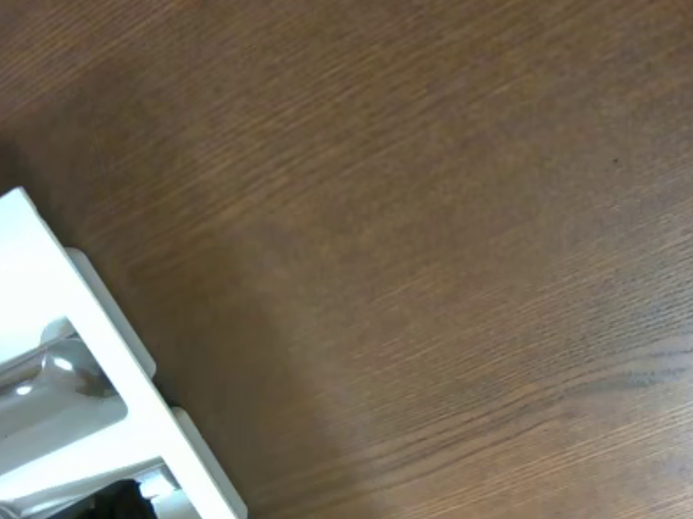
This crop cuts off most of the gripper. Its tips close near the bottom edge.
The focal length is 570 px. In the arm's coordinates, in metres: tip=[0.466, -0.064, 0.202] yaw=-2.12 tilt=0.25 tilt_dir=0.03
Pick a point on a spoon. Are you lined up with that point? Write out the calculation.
Spoon: pixel (62, 367)
Spot straight below the gripper: (479, 282)
Error right in the picture ≈ -0.251 m
Error up in the picture ≈ -0.060 m
Picture right, in the arm's axes = (cos(yaw), sin(yaw)) = (cos(-2.12), sin(-2.12)) = (-0.522, -0.853)
Picture up, in the arm's axes = (-sin(yaw), cos(yaw)) = (0.853, -0.522)
Move = error right × picture right + error up × picture up = -0.251 × (-0.522, -0.853) + (-0.060) × (0.853, -0.522) = (0.080, 0.245) m
New position = tip + move = (0.466, -0.064) + (0.080, 0.245) = (0.546, 0.181) m
Length of the move = √(0.080² + 0.245²) = 0.258 m
Lined up (within 0.02 m)? 0.258 ≥ 0.02, so no
